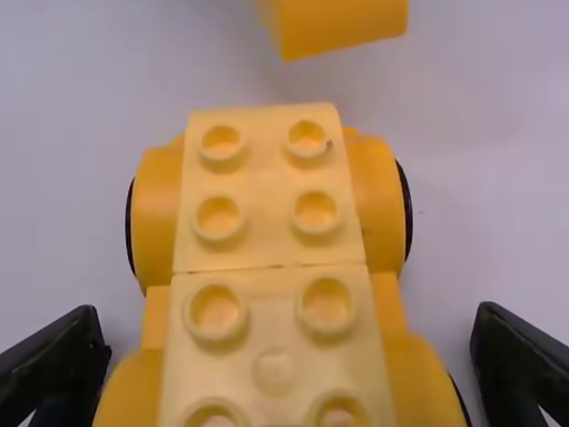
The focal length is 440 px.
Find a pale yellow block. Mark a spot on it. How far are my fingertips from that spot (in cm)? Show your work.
Where the fingertips would meet: at (288, 329), depth ~ 9.5 cm
Pale yellow block: at (275, 348), depth ~ 6.2 cm
Ahead = object depth - fingertip depth = 6.2 - 9.5 = -3.3 cm
Right of the fingertips ~ -0.2 cm
Down from the fingertips ~ -0.9 cm
Distance = sqrt(ahead**2 + right**2 + down**2) = sqrt((-3.3)**2 + (-0.2)**2 + (-0.9)**2) = 3.4 cm
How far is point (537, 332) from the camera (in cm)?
7.6
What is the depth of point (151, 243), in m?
0.080
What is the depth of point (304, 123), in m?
0.087
